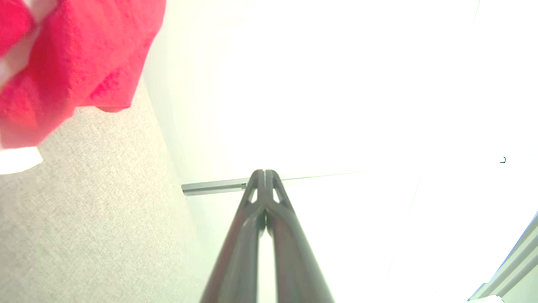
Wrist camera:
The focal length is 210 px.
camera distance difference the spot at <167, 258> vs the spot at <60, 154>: 15.9 cm
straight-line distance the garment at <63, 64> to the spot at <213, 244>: 97.1 cm
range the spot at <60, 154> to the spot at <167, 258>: 22.8 cm
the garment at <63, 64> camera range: 8.9 cm
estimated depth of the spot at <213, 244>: 94.5 cm
